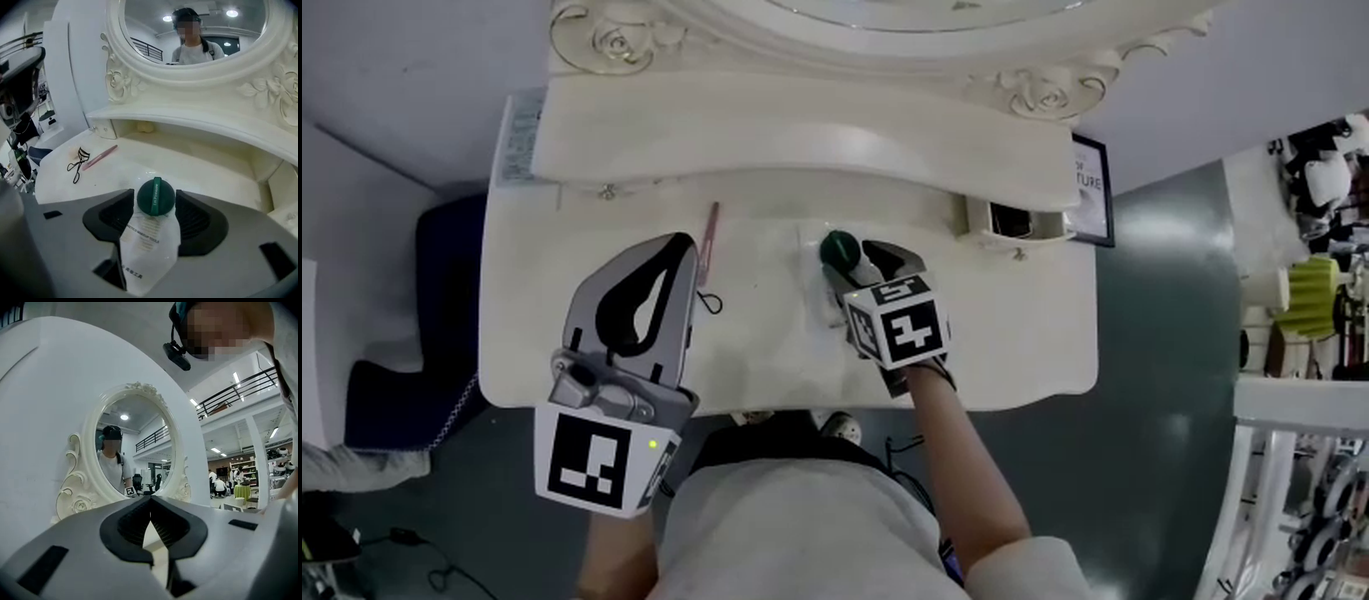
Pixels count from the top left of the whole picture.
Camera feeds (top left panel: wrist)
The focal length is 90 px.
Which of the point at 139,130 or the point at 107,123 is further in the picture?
the point at 139,130

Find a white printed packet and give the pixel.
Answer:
(144, 247)

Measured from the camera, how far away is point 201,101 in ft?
0.564

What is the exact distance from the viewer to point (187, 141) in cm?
22.1

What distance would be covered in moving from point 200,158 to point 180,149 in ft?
0.167

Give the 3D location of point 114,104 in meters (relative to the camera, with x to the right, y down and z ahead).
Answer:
(-0.157, -0.198, 0.358)

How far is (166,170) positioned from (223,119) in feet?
0.428

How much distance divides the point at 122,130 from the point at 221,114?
0.277 m

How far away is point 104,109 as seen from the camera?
0.325m

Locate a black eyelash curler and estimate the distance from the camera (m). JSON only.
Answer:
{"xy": [77, 163], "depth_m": 0.196}

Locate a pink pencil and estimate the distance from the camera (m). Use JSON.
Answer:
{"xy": [100, 157], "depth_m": 0.212}

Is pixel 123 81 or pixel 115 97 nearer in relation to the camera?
pixel 123 81

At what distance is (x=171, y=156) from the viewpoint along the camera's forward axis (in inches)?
7.31

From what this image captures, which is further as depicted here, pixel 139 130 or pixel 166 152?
pixel 139 130

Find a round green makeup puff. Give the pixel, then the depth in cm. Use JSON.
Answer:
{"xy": [156, 196], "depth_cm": 8.7}

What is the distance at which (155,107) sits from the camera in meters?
0.198

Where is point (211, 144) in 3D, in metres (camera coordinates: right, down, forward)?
(0.160, -0.012, 0.194)

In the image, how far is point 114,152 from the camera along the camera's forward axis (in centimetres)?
22.9

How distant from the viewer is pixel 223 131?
89 millimetres

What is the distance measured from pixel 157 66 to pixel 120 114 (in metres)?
0.156

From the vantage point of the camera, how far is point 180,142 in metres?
0.221
